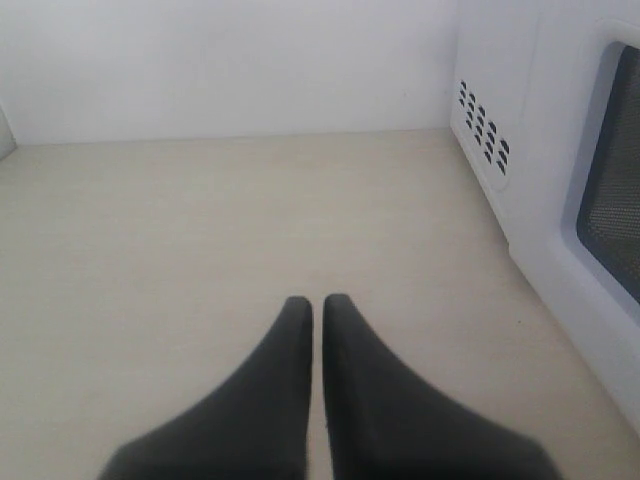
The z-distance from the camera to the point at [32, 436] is 28.2 centimetres.
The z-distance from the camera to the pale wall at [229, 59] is 59.7 centimetres.
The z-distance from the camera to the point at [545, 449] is 26.2 centimetres.
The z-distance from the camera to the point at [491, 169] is 44.1 centimetres.
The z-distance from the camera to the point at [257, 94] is 62.1 centimetres.
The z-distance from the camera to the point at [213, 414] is 6.6 centimetres.
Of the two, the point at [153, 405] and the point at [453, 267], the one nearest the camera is the point at [153, 405].
